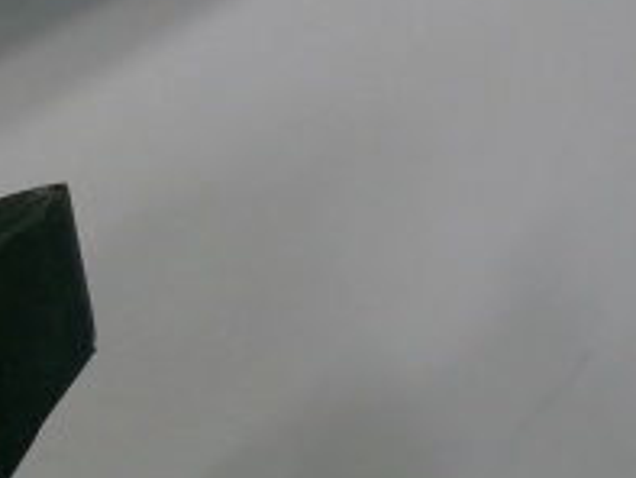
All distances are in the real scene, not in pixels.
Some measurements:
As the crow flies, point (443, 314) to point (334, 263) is 2.8 centimetres.
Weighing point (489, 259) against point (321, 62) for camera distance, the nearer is point (489, 259).
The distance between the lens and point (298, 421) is 14.4 centimetres.
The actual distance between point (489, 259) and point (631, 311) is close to 3.4 centimetres.
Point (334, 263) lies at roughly 16.4 centimetres from the camera.
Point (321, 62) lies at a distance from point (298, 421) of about 10.3 centimetres.
